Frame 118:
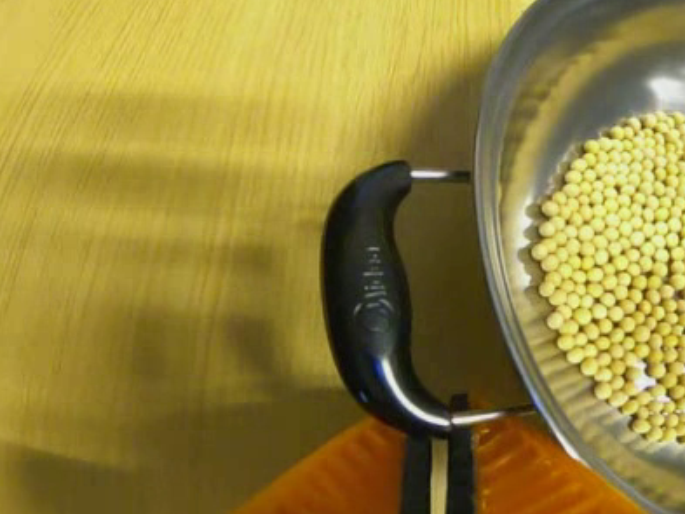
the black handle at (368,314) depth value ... 12 cm.
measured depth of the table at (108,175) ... 23 cm.
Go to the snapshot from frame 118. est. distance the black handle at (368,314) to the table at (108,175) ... 16 cm.
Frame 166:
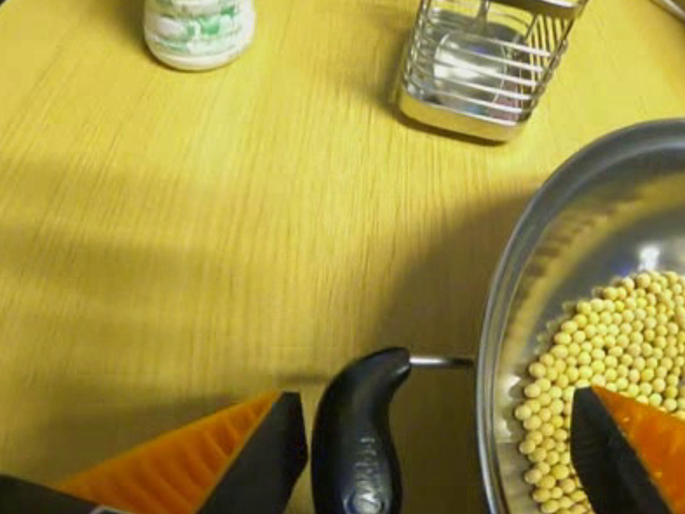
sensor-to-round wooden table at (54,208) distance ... 23 cm.
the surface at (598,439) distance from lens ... 12 cm.
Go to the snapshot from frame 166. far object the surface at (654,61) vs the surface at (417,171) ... The surface at (654,61).
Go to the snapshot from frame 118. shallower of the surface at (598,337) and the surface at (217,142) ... The surface at (598,337).
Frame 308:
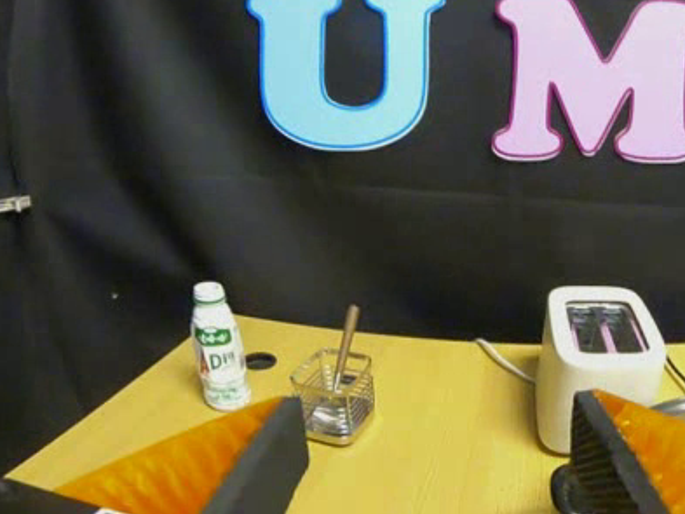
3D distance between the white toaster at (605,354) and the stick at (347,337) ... 31 cm.
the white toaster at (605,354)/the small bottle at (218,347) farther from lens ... The small bottle.
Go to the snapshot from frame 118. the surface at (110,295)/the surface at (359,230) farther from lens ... The surface at (110,295).
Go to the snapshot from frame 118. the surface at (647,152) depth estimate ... 23 cm.
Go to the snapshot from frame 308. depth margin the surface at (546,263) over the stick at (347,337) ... 22 cm.
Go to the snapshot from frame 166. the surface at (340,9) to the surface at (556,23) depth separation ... 12 cm.
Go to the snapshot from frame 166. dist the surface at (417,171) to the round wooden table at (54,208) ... 17 cm.
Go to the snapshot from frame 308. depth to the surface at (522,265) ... 94 cm.
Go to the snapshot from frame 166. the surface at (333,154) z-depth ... 27 cm.
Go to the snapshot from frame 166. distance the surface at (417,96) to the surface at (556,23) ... 8 cm.
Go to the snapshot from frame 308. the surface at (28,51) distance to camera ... 92 cm.
